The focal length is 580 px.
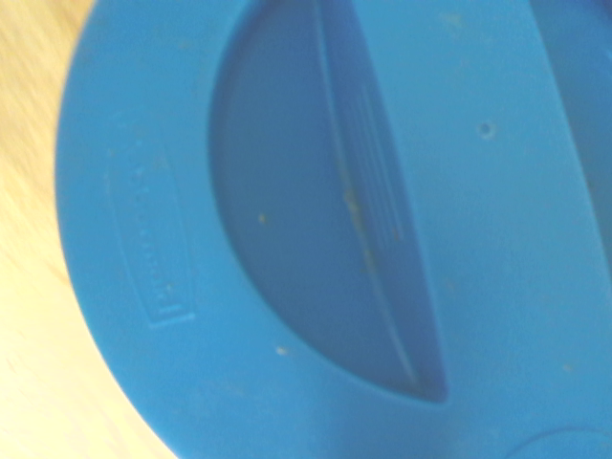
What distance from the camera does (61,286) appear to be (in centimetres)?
33.9

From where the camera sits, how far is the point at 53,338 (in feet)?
1.164

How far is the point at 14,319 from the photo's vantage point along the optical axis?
33.9 centimetres

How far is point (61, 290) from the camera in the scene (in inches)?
13.42
